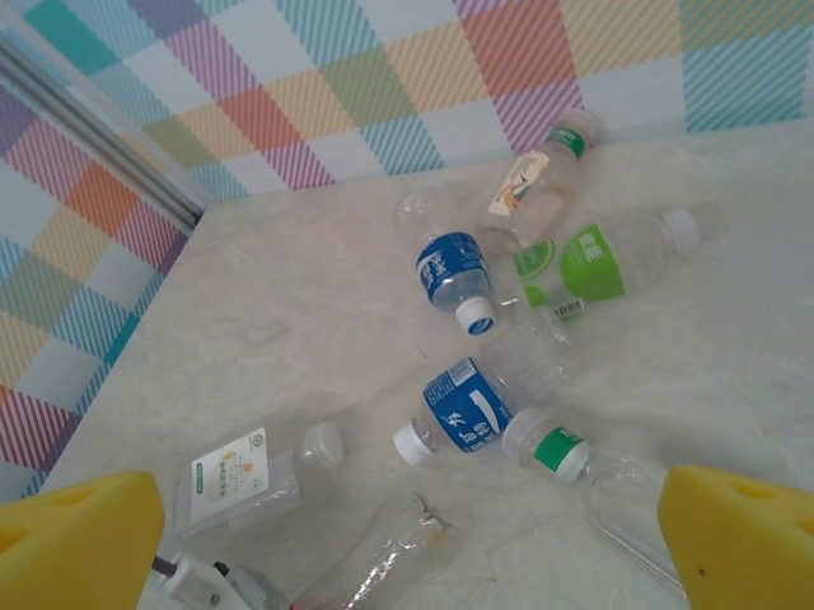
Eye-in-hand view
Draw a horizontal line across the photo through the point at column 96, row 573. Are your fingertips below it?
no
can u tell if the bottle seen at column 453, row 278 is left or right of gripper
right
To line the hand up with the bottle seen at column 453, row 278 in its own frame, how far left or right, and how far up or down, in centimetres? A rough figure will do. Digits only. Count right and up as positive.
4, -10
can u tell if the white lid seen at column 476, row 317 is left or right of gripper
right
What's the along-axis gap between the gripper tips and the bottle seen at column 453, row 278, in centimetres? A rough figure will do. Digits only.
34
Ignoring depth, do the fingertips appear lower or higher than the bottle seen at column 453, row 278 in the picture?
lower
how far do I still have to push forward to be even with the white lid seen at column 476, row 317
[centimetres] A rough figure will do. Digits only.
32
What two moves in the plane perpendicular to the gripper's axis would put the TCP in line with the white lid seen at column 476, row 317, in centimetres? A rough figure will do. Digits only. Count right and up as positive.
6, -13
